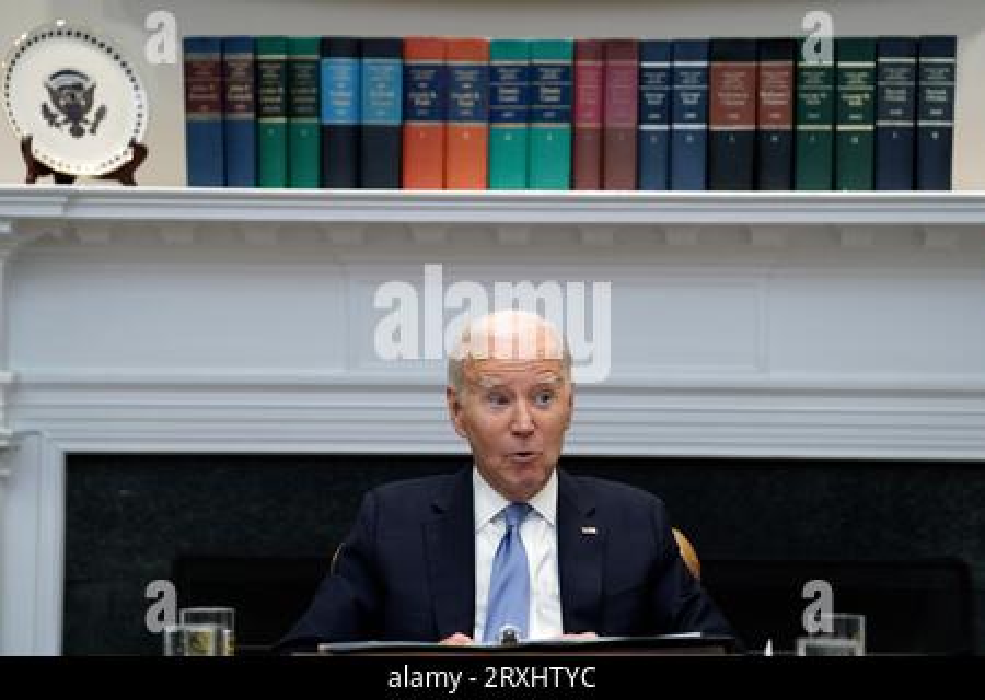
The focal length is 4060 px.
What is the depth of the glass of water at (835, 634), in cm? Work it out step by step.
Edge pixels: (796, 640), (865, 640)
True size ≈ 7.4 cm
Apparent size = 865 - 796 = 69 px
Distance from the camera = focal length * true size / apparent size = 4060 * 7.4 / 69 = 435.4 cm
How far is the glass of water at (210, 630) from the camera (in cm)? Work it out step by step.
Edge pixels: (179, 621), (235, 621)
True size ≈ 6.1 cm
Apparent size = 235 - 179 = 56 px
Distance from the camera = focal length * true size / apparent size = 4060 * 6.1 / 56 = 442.2 cm
